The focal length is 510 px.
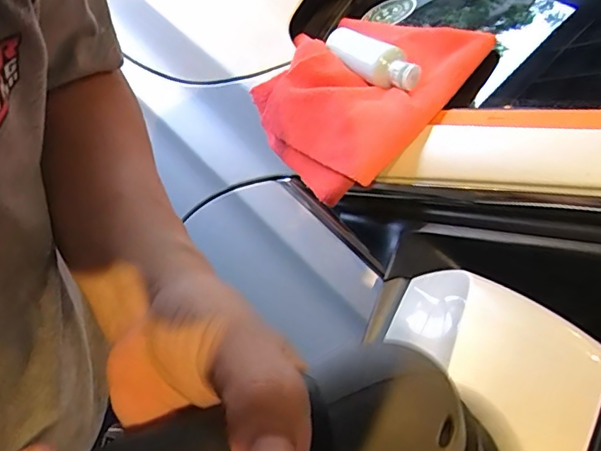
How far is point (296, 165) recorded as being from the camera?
1.611 feet

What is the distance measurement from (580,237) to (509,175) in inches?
2.49

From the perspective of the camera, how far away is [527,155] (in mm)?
389

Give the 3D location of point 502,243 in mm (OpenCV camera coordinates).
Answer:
(153, 14, 411)

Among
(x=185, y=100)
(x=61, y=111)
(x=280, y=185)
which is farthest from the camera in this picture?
(x=185, y=100)

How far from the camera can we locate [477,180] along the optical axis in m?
0.41

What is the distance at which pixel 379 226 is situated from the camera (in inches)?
19.24

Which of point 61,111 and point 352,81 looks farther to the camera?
point 352,81

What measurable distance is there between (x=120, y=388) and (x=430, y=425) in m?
0.14

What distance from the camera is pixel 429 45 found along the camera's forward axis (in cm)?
50.2

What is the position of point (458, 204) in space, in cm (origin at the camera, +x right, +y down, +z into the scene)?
(12.6, -1.7, 43.1)

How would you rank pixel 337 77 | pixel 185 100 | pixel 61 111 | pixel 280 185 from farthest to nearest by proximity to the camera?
pixel 185 100 → pixel 280 185 → pixel 337 77 → pixel 61 111

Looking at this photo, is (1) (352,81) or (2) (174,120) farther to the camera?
(2) (174,120)

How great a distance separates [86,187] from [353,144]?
24.0cm

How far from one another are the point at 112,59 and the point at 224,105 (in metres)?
0.24

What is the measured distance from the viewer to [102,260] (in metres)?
0.26

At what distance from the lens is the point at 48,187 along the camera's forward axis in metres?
0.29

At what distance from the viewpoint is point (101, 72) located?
0.33 m

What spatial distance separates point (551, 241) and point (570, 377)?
13.4 cm

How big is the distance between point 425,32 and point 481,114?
13.0cm

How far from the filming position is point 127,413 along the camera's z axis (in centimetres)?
23.1

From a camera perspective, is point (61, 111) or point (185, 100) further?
point (185, 100)

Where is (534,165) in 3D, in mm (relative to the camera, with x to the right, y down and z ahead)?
(165, -43, 384)
